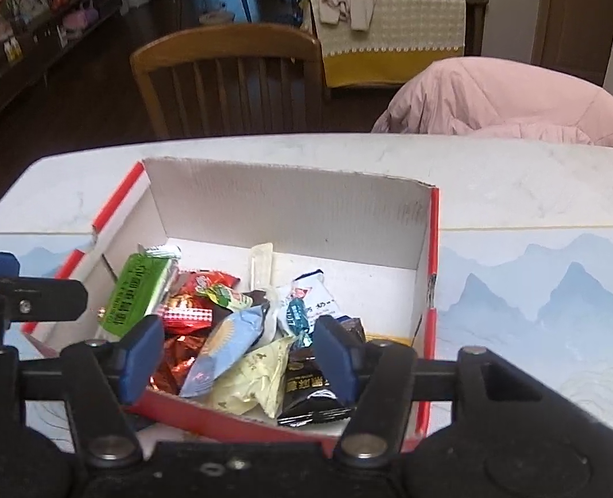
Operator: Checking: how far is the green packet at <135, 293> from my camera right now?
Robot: 31.7cm
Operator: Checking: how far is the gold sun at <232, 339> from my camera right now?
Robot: 30.6cm
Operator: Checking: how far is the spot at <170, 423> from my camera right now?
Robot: 30.7cm
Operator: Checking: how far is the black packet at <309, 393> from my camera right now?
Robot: 30.7cm
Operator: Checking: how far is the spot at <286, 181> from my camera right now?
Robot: 37.6cm
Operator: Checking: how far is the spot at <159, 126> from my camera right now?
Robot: 99.9cm
